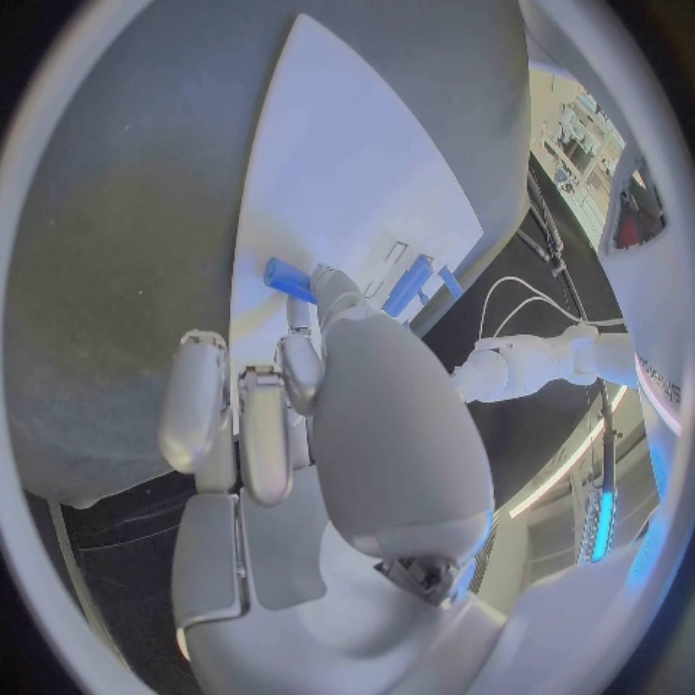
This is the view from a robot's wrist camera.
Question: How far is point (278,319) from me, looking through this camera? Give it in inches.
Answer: 6.0

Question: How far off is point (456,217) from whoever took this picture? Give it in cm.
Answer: 18.9

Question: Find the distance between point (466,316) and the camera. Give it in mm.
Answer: 694

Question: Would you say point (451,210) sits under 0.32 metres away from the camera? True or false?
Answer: True.

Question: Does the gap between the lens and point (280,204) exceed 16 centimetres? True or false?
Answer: False.

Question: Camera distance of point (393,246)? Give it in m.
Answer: 0.163

